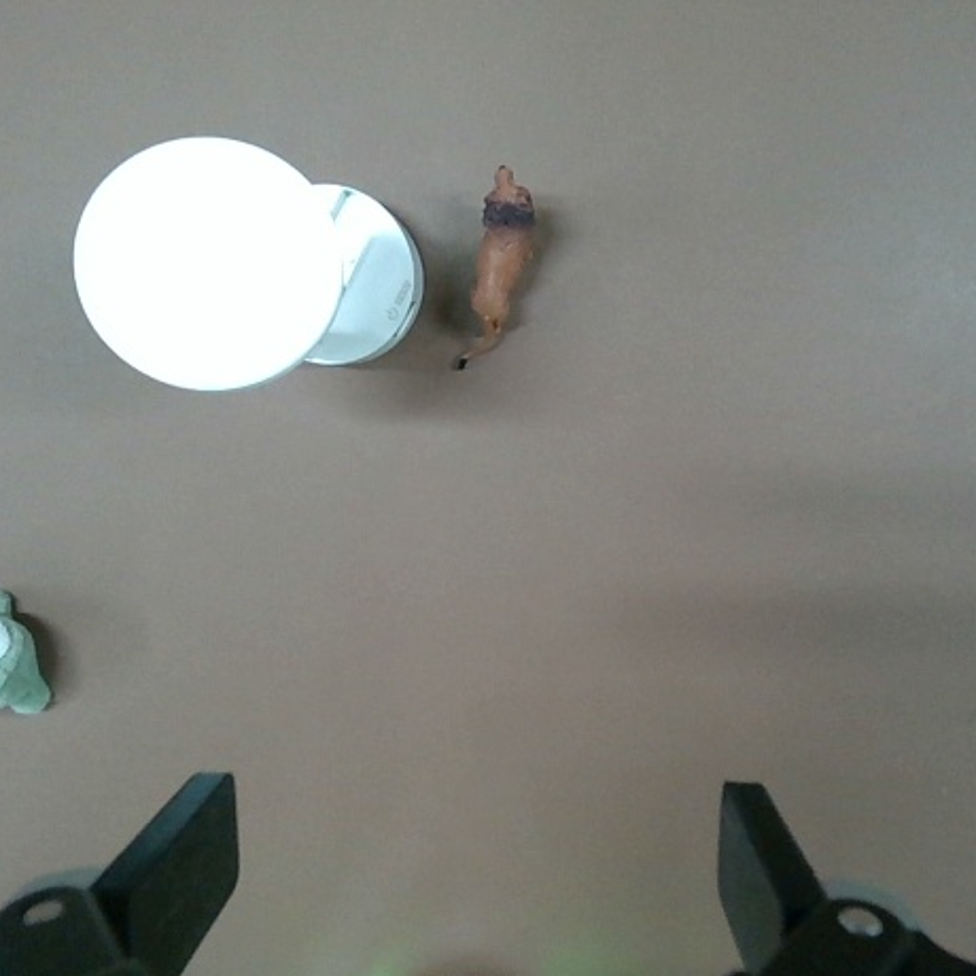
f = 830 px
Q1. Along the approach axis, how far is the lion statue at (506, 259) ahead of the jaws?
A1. 0.379m

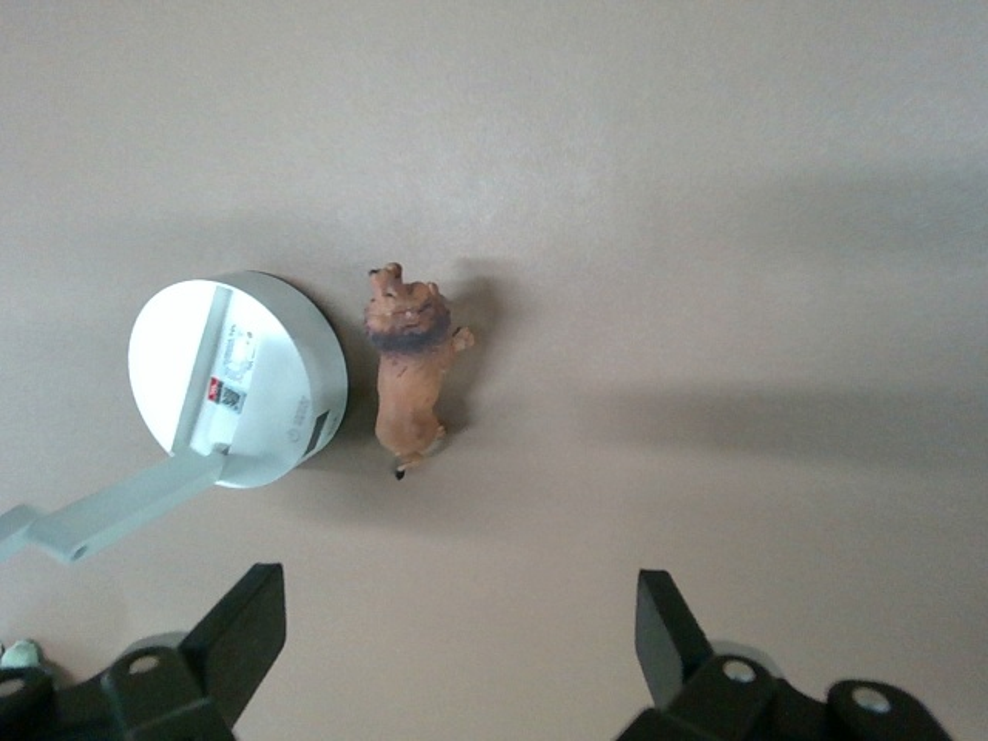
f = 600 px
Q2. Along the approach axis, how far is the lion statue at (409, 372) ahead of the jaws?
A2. 0.101m

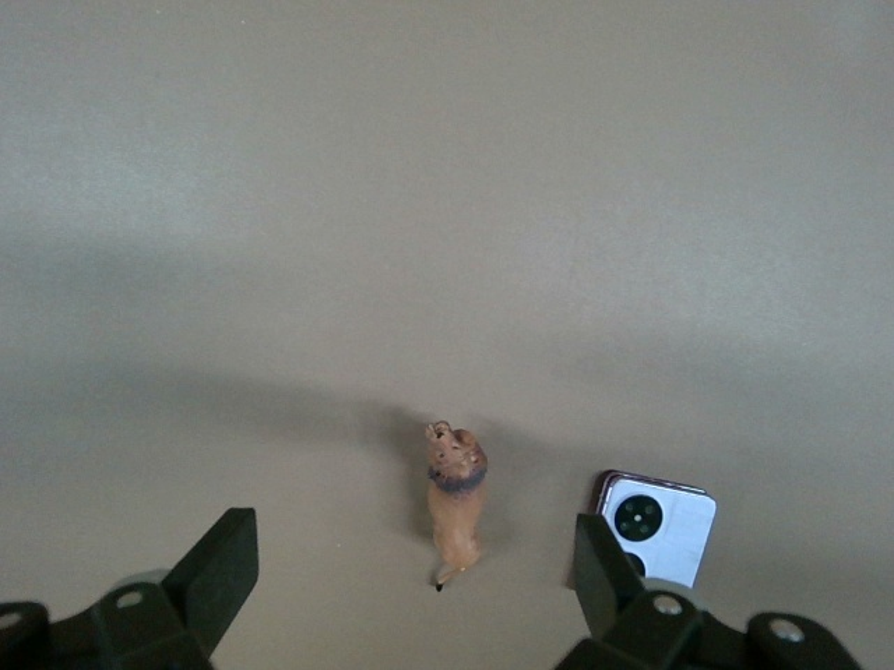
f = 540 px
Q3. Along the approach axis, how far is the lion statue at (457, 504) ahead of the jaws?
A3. 0.125m

